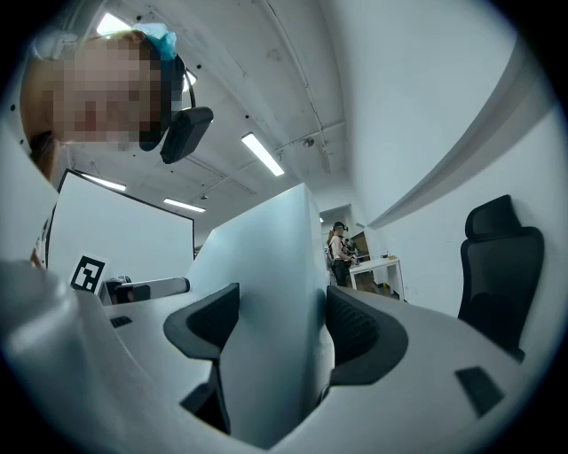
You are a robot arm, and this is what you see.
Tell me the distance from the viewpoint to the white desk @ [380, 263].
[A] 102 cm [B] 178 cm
[B]

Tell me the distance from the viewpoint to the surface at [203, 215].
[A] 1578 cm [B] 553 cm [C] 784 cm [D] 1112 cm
[B]

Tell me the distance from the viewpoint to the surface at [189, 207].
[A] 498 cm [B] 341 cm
[B]

